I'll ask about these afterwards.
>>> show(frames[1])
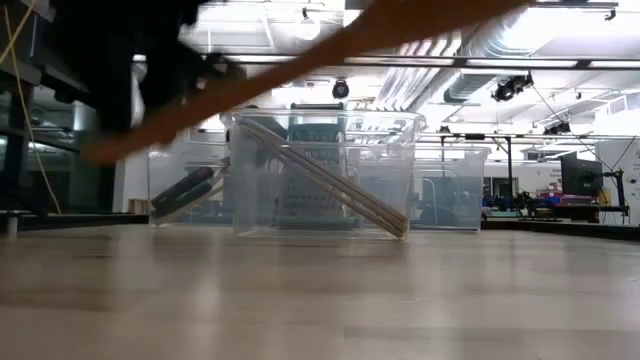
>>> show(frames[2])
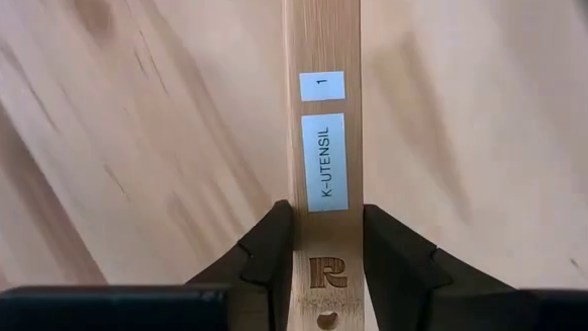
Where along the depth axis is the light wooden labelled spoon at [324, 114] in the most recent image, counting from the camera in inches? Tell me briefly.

I'd estimate 3.8 in.

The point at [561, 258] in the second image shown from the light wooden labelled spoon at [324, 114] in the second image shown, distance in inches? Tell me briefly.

Somewhere around 7.7 in.

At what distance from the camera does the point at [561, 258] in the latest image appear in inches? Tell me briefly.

Roughly 7.7 in.

